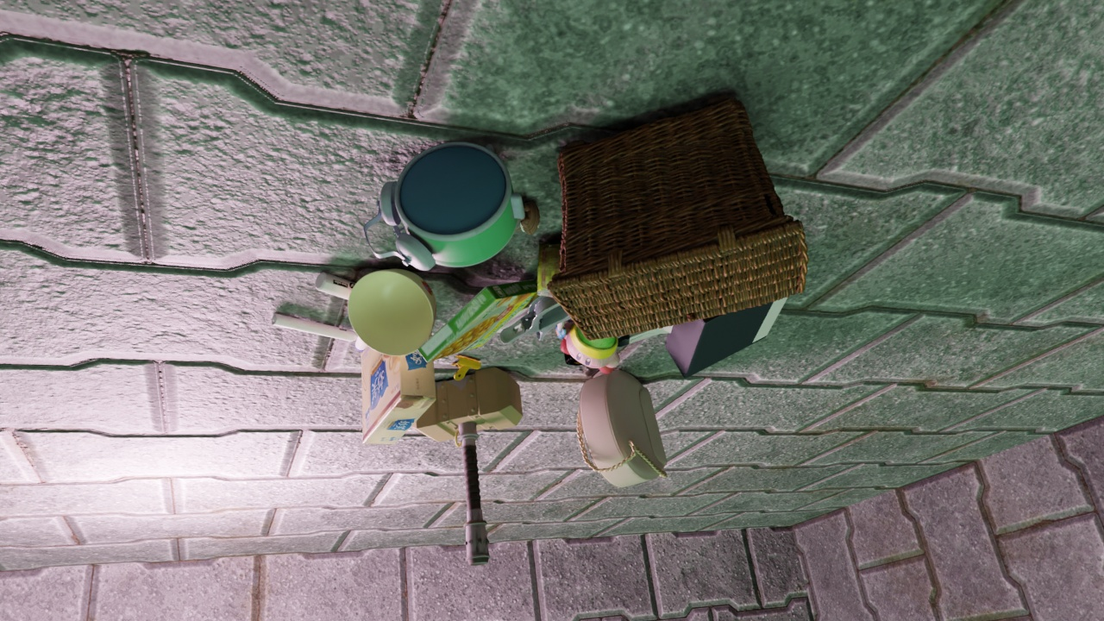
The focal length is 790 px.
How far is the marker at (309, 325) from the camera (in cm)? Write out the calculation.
Edges: (272, 318), (357, 337)
Actual span parallel to the image plane ≈ 12.9 cm
Apparent span = √((357 − 272)² + (337 − 318)²) = 87 px
Distance = focal length × actual span / apparent span = 790 × 12.9 / 87 = 117.1 cm
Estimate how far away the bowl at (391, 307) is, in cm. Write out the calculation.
Edges: (348, 312), (435, 312)
Actual span parallel to the image plane ≈ 11.8 cm
Apparent span = 435 − 348 = 87 px
Distance = focal length × actual span / apparent span = 790 × 11.8 / 87 = 107.1 cm
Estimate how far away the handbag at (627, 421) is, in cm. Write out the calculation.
Edges: (603, 374), (631, 485)
Actual span parallel to the image plane ≈ 21.6 cm
Apparent span = √((631 − 603)² + (485 − 374)²) = 114 px
Distance = focal length × actual span / apparent span = 790 × 21.6 / 114 = 149.7 cm
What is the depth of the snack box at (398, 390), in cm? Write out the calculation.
Edges: (369, 347), (369, 444)
Actual span parallel to the image plane ≈ 14.5 cm
Apparent span = 444 − 347 = 97 px
Distance = focal length × actual span / apparent span = 790 × 14.5 / 97 = 118.1 cm
